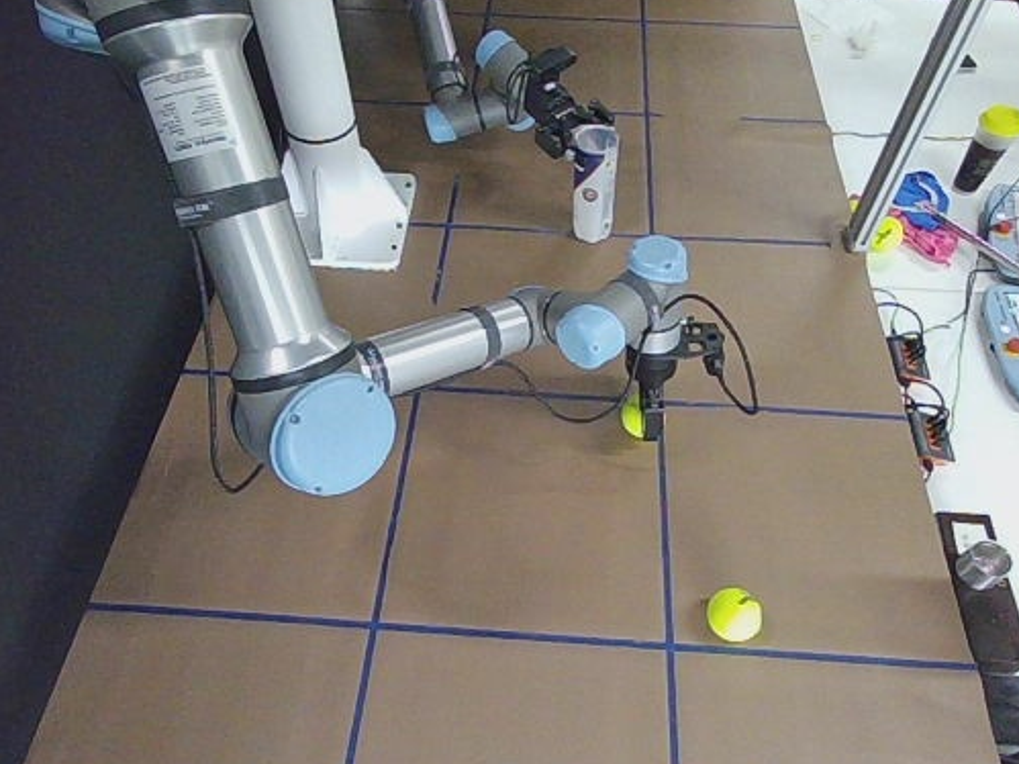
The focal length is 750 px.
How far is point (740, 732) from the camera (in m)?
0.948
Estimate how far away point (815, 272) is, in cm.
141.3
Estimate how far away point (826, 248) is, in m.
1.449
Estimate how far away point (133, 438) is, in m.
1.300
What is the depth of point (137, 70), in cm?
58.2
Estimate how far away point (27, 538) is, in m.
1.040
